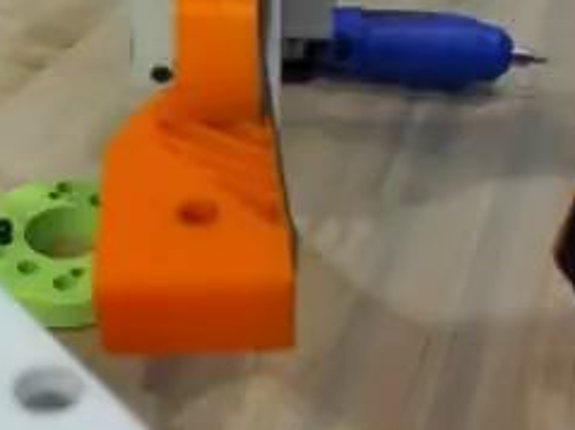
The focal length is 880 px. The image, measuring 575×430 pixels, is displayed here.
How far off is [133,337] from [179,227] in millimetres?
21

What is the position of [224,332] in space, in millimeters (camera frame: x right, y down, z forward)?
(-11, 20, 152)

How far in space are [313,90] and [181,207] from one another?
1.366ft

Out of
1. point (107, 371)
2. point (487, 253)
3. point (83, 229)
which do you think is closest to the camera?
point (107, 371)

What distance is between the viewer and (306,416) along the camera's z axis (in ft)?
1.20

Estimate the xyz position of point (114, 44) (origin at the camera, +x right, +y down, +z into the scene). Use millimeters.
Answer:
(-119, -117, 587)

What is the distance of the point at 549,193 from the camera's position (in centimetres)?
51.4

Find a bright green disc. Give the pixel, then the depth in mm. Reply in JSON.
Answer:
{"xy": [39, 241], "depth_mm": 409}

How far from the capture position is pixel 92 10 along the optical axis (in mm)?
622

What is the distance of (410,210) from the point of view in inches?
19.07

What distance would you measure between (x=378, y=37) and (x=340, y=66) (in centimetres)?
3.0

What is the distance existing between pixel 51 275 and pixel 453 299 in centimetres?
19.0

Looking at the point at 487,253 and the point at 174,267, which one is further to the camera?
the point at 487,253

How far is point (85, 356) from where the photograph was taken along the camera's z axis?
370 mm

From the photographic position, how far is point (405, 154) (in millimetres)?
525

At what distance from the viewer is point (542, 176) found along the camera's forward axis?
1.725 ft

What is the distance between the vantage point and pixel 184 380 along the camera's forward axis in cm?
37.0

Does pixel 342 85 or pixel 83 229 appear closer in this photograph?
pixel 83 229
